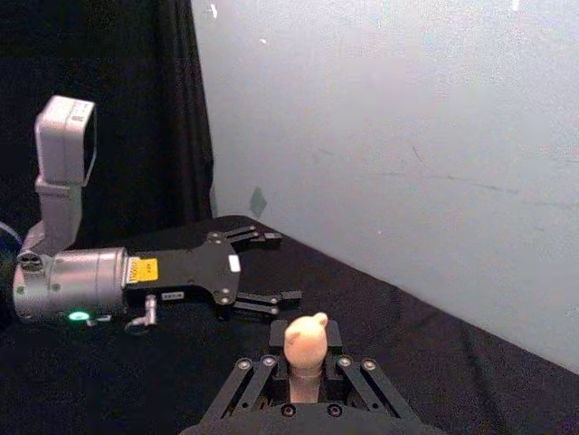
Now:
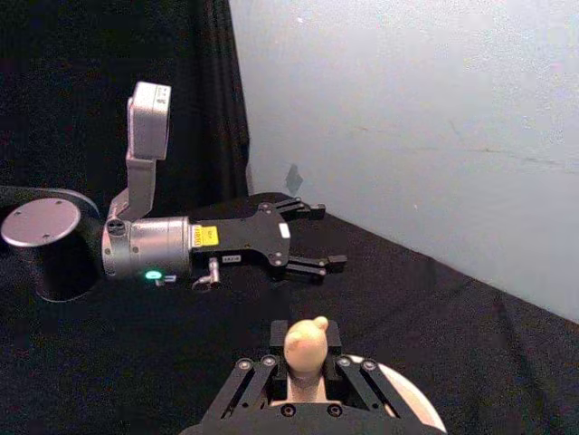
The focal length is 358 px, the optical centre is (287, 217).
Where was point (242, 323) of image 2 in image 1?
[189, 363]
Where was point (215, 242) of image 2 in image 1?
[154, 277]
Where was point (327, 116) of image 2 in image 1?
[291, 137]
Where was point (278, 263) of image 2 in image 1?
[224, 301]
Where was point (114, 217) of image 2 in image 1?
[28, 250]
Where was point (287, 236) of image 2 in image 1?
[236, 269]
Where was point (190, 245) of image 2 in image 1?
[124, 280]
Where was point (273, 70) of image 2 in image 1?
[237, 89]
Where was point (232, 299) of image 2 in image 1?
[181, 335]
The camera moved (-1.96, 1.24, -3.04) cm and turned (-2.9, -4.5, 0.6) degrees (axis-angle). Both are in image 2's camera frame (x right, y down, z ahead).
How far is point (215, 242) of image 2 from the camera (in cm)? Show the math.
In image 1: (154, 277)
Lens distortion: small
With the camera's turn undone = (154, 277) rotated by (2.9, 4.5, -0.6) degrees = (186, 258)
Disparity in x = 186 - 215 = -29 px
Pixels from centre = 186 - 287 = -101 px
Depth = (focal length * move right - pixels from centre * move ahead) / disparity = (358 * (-1.96) - (-101) * (-3.04)) / (-29) = (-701.68 - 307.04) / (-29) = -1008.72 / (-29) = 34.8 cm
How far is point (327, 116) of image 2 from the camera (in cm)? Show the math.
In image 1: (291, 137)
Lens distortion: small
With the camera's turn undone = (291, 137) rotated by (2.9, 4.5, -0.6) degrees = (318, 117)
Disparity in x = 318 - 327 = -9 px, too small to triangulate
Estimated depth: about 68.1 cm
